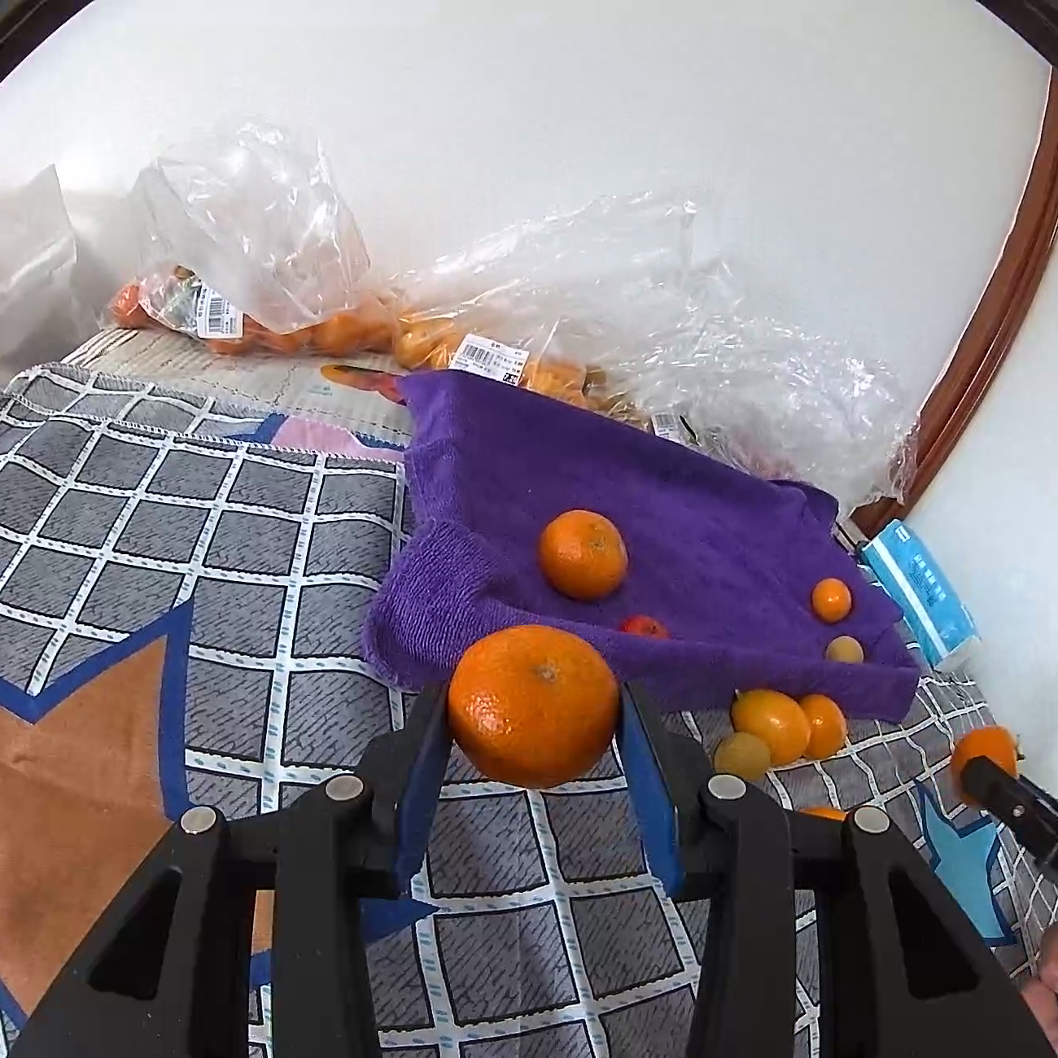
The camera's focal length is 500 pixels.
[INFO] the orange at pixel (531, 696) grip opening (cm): 3.6
